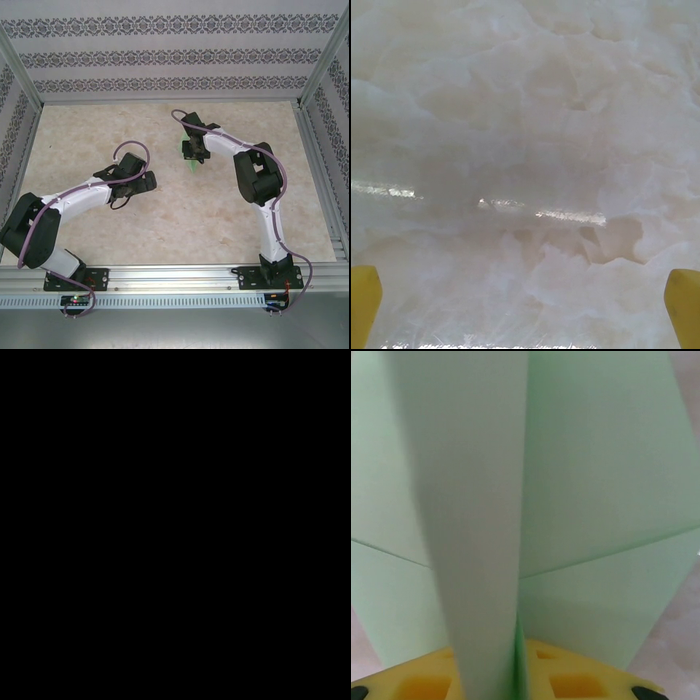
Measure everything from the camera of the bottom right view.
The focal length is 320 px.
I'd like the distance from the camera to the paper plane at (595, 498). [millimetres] 83 millimetres
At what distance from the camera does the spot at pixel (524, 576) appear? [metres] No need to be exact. 0.09 metres
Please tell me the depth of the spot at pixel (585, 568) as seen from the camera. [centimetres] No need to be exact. 9 centimetres
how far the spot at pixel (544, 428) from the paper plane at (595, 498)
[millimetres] 22 millimetres
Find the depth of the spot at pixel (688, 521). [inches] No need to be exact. 3 inches
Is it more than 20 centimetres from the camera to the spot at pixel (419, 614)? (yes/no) No
